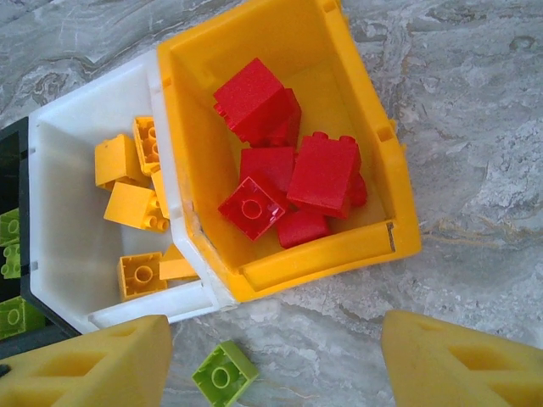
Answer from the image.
Q: Of the statements the green lego @ x=10, y=218 is nearer or the red lego @ x=257, y=203 is nearer, regarding closeness to the lens, which one is an error?
A: the green lego is nearer
Q: If you moved straight from the lens to each object at the same pace, which trip, to the red lego @ x=257, y=203 or the green lego @ x=10, y=218, would be quicker?
A: the red lego
Q: Keeping the red lego @ x=257, y=203 visible while masking the green lego @ x=10, y=218, from which side of the image should a card slide in: right or left?
A: left
Q: Pulling the green lego @ x=10, y=218 to centre it in the picture: is the leading edge its right or left side?
A: right
